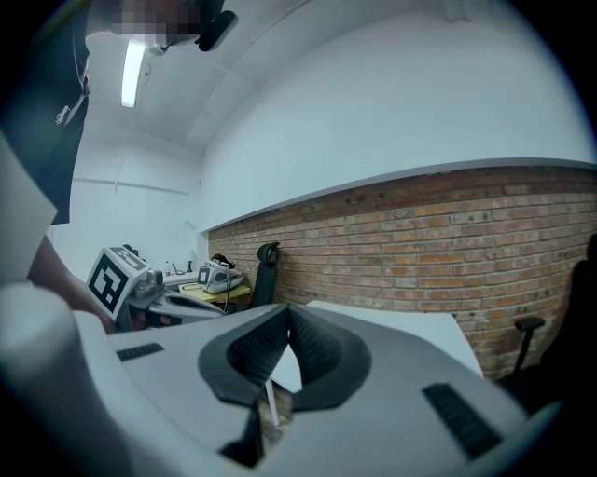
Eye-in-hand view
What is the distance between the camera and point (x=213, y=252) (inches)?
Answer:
75.7
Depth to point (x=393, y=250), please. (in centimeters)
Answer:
62.6
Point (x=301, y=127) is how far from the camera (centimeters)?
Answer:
81.8
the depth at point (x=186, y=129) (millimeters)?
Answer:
1548
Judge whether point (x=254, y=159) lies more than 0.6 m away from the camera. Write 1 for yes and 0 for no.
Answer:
1
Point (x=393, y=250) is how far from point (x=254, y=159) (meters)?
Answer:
1.240
